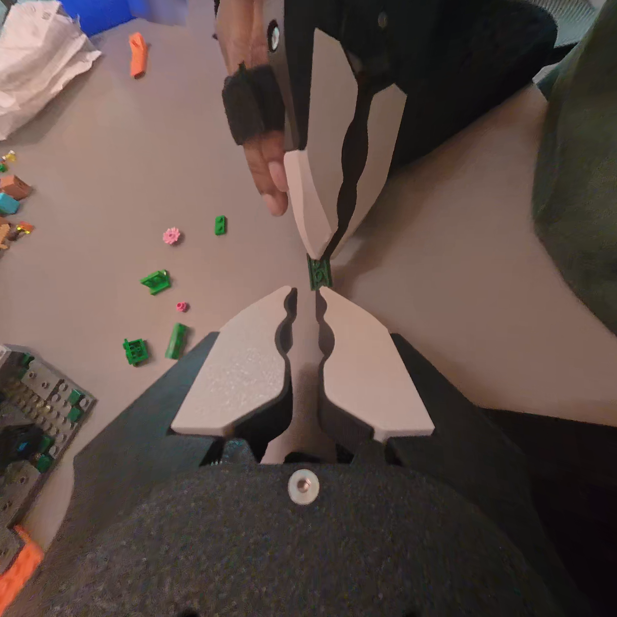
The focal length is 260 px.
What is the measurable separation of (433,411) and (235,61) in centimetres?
17.3

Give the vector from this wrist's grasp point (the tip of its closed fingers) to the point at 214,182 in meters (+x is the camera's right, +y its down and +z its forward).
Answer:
(-0.081, -0.102, 0.084)

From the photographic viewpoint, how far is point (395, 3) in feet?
0.36

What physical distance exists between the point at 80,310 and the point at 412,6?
0.936 ft

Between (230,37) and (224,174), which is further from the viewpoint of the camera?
(224,174)

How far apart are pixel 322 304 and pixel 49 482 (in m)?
0.21

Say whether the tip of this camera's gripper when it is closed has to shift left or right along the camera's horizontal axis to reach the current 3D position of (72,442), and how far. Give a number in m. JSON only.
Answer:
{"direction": "left", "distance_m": 0.157}

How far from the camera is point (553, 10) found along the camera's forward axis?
26.2 centimetres

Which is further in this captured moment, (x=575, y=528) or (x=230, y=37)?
(x=230, y=37)

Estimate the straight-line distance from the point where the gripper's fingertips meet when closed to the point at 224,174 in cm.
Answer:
15.6

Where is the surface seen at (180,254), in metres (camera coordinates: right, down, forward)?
(-0.103, -0.044, 0.209)

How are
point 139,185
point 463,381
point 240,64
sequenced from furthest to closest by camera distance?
point 139,185 > point 463,381 > point 240,64

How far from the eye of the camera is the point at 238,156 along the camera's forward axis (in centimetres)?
23.2

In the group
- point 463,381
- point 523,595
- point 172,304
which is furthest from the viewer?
point 172,304

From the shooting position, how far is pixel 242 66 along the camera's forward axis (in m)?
0.12

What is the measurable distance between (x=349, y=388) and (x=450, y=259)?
127mm

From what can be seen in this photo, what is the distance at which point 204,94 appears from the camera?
0.28 m

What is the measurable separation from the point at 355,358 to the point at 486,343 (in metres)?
0.10

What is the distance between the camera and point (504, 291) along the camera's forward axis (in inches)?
5.78

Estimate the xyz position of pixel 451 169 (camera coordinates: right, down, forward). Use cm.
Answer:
(10.0, -9.7, 18.1)

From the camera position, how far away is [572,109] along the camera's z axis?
138 millimetres

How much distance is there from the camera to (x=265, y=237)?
0.20 meters

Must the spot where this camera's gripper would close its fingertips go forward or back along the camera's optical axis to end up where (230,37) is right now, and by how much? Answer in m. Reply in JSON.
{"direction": "back", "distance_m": 0.021}

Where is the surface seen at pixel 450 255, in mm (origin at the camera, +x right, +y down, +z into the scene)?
(88, -33, 161)

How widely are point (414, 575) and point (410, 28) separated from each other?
0.19 metres

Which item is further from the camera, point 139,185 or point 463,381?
point 139,185

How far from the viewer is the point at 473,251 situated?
0.16 metres
